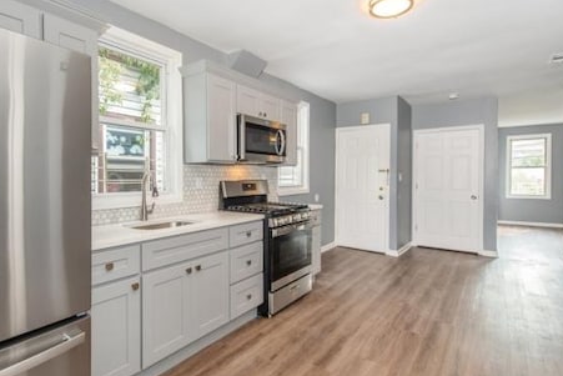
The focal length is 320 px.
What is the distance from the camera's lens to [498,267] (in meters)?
4.81

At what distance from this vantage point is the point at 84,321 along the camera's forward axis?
1.40 meters

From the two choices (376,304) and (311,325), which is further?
(376,304)

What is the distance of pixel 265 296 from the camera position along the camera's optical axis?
2.99m

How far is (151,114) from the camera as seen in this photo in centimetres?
281

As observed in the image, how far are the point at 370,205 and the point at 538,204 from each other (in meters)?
5.75

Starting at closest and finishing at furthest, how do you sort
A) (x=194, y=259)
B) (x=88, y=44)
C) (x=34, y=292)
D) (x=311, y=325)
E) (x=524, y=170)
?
(x=34, y=292), (x=88, y=44), (x=194, y=259), (x=311, y=325), (x=524, y=170)

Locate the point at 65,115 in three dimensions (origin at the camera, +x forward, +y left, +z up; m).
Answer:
(1.29, 0.91, 0.30)

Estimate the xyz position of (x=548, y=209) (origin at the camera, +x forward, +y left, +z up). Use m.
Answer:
(8.47, -6.52, -0.52)

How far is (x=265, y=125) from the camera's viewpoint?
3.51m

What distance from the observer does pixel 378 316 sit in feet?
10.1

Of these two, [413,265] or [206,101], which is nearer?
[206,101]

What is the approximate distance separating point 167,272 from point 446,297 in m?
3.00

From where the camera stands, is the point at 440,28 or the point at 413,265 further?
the point at 413,265

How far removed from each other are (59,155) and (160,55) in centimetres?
188

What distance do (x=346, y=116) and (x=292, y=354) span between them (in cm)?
439

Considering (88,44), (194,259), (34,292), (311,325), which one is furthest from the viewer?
(311,325)

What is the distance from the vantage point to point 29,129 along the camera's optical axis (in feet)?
3.84

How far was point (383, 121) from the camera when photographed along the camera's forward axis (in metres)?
5.46

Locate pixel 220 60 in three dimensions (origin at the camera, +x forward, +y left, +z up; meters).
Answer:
(3.38, 0.66, 1.35)

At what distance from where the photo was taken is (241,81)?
3.26 meters

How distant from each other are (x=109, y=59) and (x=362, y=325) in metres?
3.06

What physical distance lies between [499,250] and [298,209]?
4550 mm
